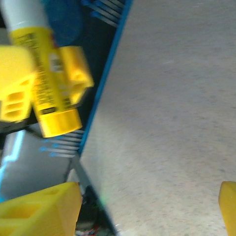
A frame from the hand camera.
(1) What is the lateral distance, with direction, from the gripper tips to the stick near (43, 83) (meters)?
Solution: Left 0.069 meters
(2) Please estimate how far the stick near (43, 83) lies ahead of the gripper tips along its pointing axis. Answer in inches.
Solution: 2.1 inches
